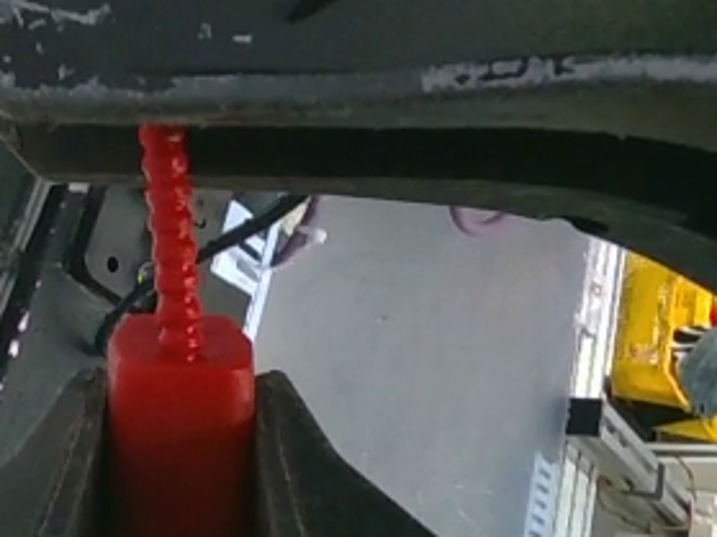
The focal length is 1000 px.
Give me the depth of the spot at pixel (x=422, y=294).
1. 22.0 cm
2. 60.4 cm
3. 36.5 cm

2. 60.4 cm

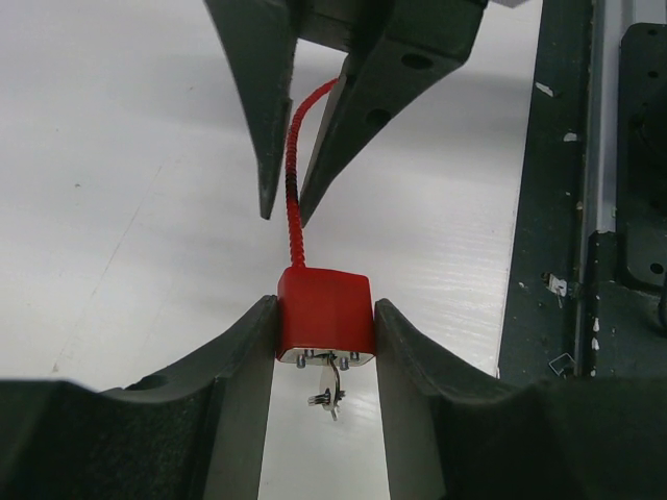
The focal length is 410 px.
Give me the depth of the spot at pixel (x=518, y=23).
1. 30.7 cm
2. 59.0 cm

1. 30.7 cm

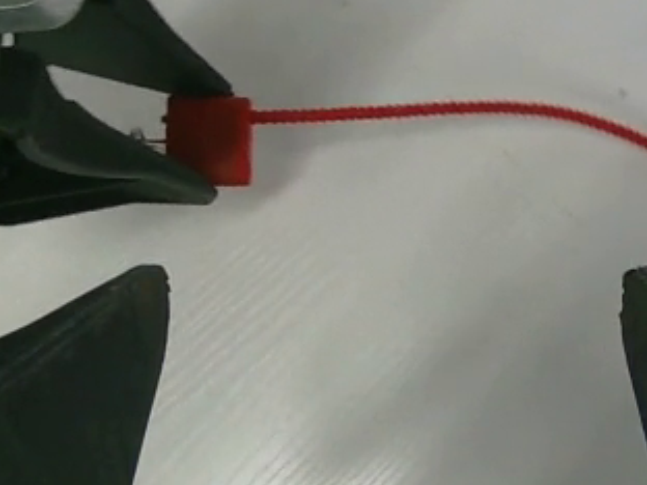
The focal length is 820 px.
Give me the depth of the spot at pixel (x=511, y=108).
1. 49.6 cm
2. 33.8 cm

2. 33.8 cm

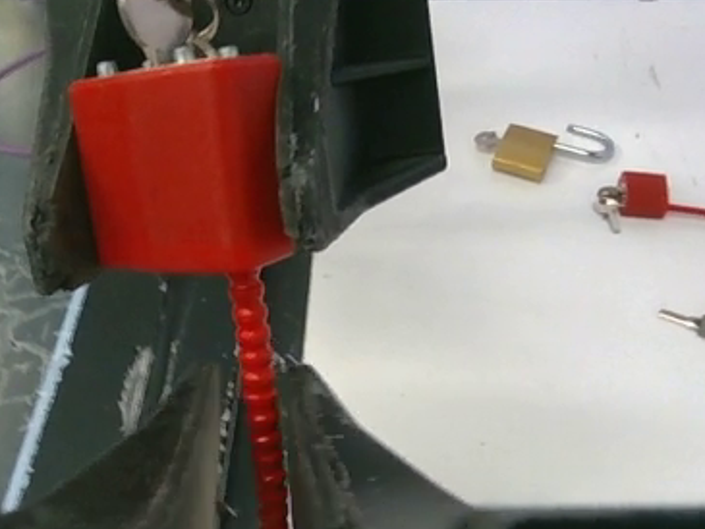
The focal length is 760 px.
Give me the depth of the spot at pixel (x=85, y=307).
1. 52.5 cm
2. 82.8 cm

1. 52.5 cm

